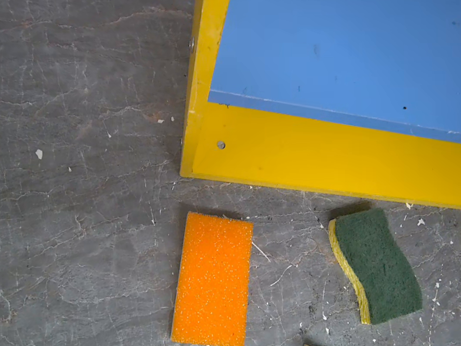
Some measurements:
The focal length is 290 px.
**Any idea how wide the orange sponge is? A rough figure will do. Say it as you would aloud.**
three inches

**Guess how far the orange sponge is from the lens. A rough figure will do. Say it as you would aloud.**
eleven inches

